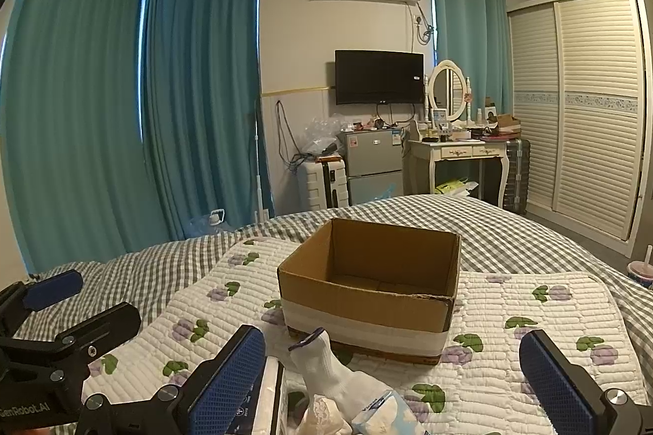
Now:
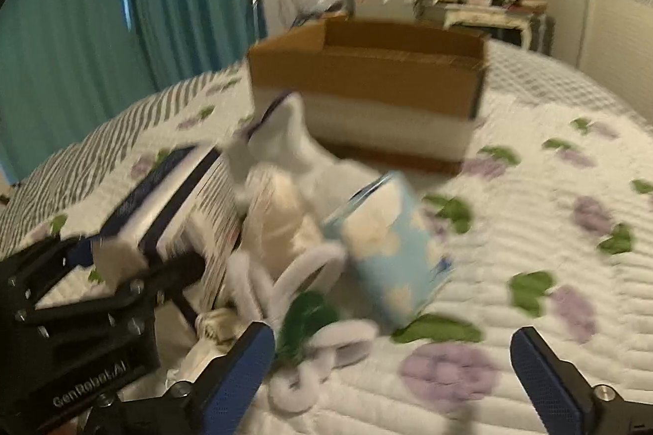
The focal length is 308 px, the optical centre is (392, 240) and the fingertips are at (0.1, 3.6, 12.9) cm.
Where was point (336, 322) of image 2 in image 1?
out of view
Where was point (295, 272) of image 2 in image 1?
out of view
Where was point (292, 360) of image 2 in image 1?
out of view
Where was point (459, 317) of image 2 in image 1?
out of view
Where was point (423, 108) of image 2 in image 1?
[410, 328]
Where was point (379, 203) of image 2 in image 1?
[384, 411]
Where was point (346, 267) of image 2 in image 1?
out of view
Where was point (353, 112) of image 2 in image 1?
[360, 328]
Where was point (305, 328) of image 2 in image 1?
out of view
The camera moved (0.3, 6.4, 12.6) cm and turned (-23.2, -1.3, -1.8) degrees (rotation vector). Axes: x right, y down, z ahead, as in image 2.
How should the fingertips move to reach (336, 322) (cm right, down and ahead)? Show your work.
Match in image 1: out of view, so can't triangulate
Depth by eye ≈ 14.4 cm
Right of the camera ≈ -2.8 cm
Down from the camera ≈ 4.0 cm
From the fingertips = (right, down, depth) - fingertips = (-2.8, 4.0, 14.4) - (0.1, 3.6, 12.9) = (-2.9, 0.4, 1.5) cm
If I closed now, would that point be between the fingertips? maybe
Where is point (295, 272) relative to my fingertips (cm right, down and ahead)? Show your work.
Match in image 1: out of view, so can't triangulate
Depth by eye ≈ 13.6 cm
Right of the camera ≈ -4.5 cm
Down from the camera ≈ 1.5 cm
From the fingertips = (right, down, depth) - fingertips = (-4.5, 1.5, 13.6) - (0.1, 3.6, 12.9) = (-4.6, -2.1, 0.7) cm
If I closed now, would that point be between the fingertips? no
